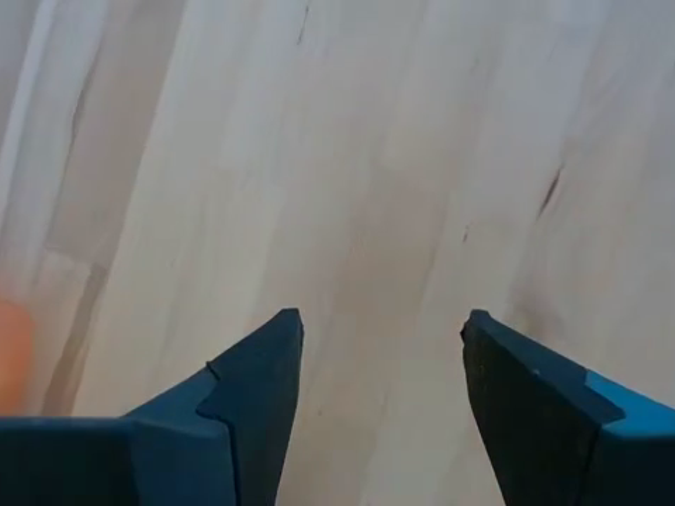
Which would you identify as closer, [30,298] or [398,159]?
[398,159]

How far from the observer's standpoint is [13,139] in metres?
0.29

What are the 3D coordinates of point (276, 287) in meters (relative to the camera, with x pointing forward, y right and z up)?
(0.274, -0.037, -0.021)

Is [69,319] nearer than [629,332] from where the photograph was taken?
No

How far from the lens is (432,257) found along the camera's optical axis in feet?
0.87

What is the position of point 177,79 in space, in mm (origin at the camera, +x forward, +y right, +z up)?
(279, -98, 106)

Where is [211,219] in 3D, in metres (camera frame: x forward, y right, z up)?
(0.278, -0.077, 0.020)

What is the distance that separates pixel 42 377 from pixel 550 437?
319mm

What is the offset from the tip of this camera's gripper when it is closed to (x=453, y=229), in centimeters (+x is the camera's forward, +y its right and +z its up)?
(15.3, 5.7, 3.4)

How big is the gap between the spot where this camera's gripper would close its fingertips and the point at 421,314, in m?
0.16

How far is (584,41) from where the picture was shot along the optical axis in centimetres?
25.4

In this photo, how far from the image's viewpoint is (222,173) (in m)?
0.28

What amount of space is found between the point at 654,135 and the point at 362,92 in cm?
16.5

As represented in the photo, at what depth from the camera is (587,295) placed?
0.26m

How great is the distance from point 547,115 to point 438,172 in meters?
0.07

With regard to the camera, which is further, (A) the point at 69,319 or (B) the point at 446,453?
(A) the point at 69,319

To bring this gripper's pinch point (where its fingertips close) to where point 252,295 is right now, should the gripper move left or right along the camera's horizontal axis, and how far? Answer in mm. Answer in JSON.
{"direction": "left", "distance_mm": 62}

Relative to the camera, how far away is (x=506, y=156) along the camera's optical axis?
0.26m

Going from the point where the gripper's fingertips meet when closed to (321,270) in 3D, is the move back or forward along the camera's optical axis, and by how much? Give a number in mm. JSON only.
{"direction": "forward", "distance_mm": 162}

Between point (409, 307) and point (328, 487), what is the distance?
120 mm

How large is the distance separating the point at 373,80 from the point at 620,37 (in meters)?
0.14

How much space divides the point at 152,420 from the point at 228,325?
0.22 metres

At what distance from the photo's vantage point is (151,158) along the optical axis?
281 millimetres

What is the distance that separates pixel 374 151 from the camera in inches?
10.52

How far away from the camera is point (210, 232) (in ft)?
0.91
